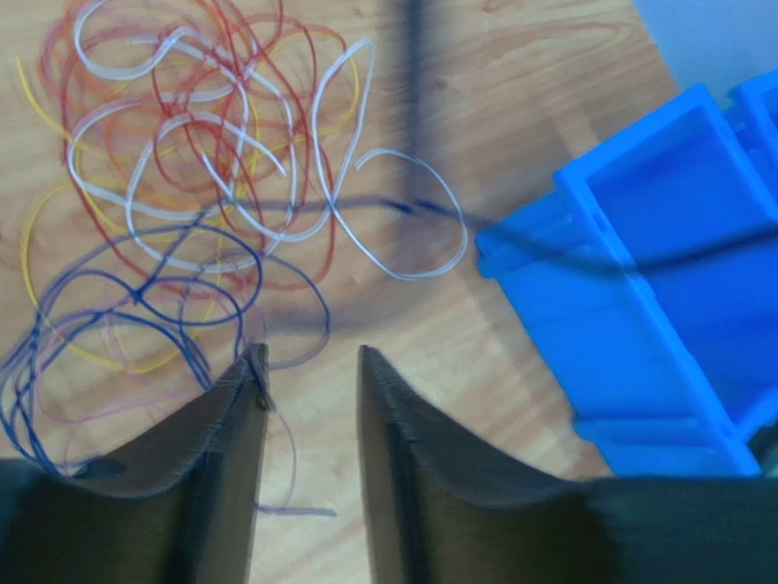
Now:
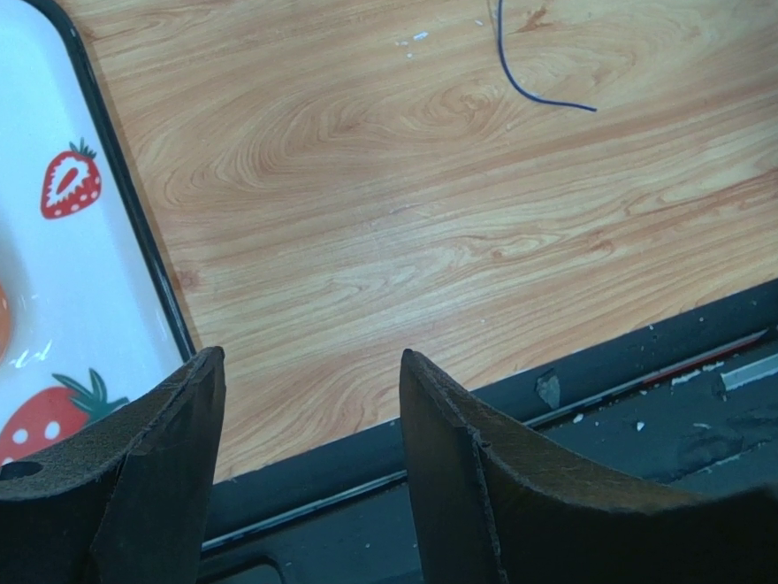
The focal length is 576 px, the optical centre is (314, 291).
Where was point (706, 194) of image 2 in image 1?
hidden
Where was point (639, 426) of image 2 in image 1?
out of view
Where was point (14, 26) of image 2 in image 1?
out of view
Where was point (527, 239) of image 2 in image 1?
out of view
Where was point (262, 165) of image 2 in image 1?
out of view
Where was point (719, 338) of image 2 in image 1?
out of view
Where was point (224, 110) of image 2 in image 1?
out of view
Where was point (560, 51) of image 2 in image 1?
[295, 457]
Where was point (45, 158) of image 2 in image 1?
out of view
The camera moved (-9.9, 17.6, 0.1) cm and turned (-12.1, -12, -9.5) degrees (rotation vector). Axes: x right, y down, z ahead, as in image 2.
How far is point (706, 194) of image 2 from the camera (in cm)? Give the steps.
Same point in image 1: hidden, so can't triangulate
Estimated depth ≈ 37.0 cm
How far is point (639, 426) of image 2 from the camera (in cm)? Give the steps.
Same point in image 1: out of view, so can't triangulate
Estimated depth ≈ 36.6 cm
